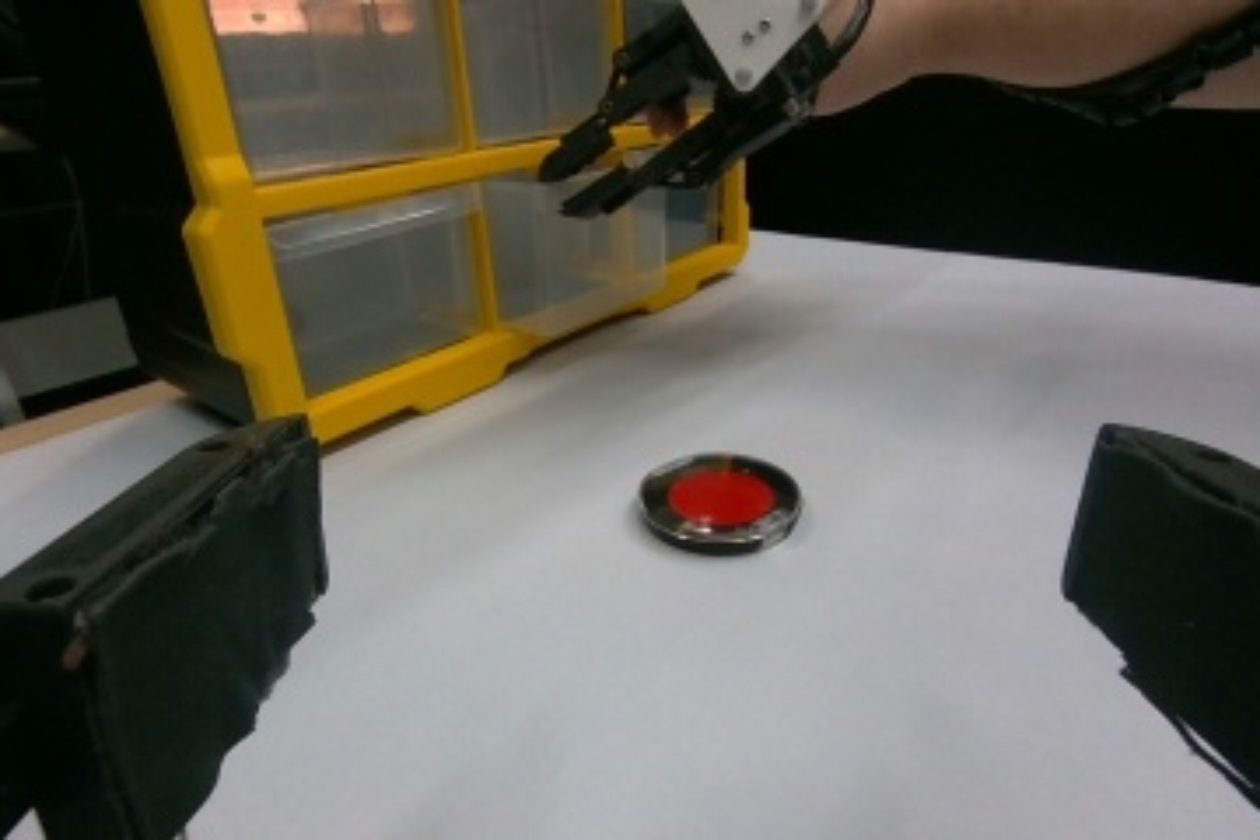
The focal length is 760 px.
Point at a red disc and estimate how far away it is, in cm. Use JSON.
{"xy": [719, 498], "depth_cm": 28.8}
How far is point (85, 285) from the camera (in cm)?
151.2
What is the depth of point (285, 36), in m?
0.305
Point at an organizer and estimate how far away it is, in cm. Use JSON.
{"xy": [393, 267], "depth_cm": 36.7}
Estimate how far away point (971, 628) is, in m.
0.230
